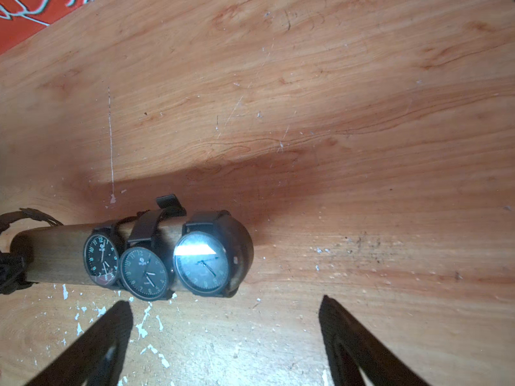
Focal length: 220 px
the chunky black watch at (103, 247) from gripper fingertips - 0.121 metres
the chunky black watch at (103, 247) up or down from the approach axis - down
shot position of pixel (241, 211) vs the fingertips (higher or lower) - higher
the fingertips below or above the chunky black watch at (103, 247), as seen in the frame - below
